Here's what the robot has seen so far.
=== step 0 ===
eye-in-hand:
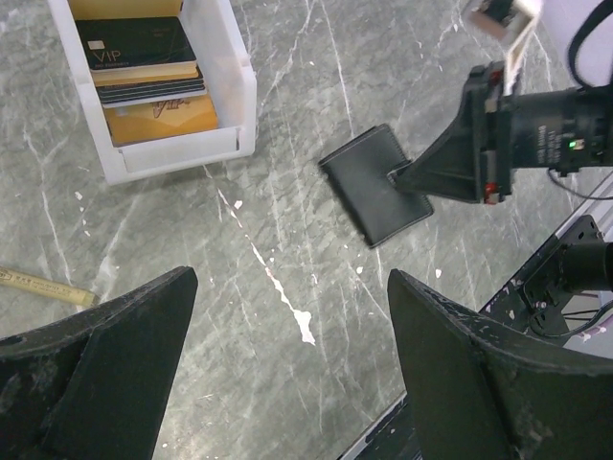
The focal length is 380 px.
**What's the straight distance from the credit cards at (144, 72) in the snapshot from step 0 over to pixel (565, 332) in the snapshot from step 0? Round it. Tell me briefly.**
roughly 23 inches

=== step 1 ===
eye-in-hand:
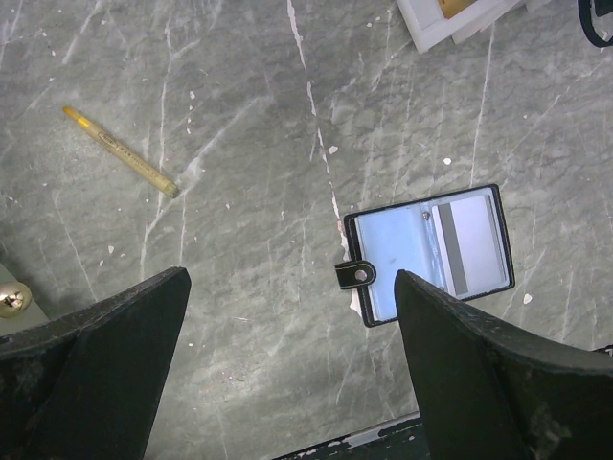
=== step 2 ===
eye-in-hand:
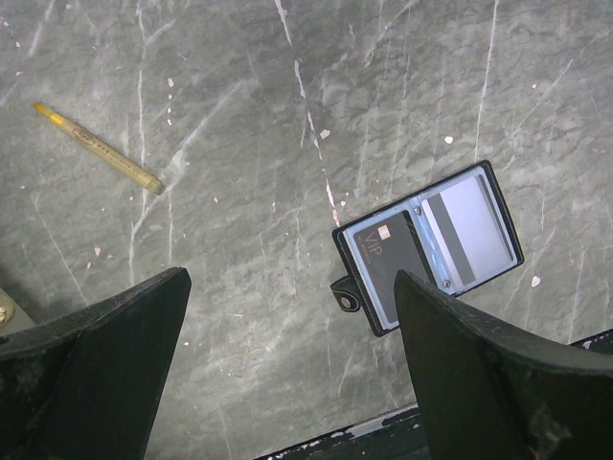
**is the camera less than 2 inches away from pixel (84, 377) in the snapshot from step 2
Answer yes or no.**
No.

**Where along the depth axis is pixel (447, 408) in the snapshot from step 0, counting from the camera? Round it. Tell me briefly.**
3 inches from the camera.

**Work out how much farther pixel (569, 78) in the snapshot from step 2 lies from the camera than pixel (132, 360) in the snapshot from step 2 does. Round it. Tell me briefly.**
Around 10 inches, I think.

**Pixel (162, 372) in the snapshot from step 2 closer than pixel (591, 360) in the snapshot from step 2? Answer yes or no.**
No.

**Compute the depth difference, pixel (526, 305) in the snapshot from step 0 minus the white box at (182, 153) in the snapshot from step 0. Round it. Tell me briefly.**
Roughly 8 inches farther from the camera.

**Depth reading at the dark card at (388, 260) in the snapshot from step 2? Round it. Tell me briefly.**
That's 13 inches.

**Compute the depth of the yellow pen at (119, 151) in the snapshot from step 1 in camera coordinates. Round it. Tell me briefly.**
Its depth is about 12 inches.

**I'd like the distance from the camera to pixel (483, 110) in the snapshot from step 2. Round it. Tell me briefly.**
Estimated at 13 inches.

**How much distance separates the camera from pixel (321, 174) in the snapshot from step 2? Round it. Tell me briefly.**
About 12 inches.

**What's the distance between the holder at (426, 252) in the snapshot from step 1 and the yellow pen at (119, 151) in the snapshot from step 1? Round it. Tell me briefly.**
About 11 inches, straight-line.

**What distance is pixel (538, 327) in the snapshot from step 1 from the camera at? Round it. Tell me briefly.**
15 inches, roughly.

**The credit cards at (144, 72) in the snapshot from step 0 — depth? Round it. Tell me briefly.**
That's 12 inches.

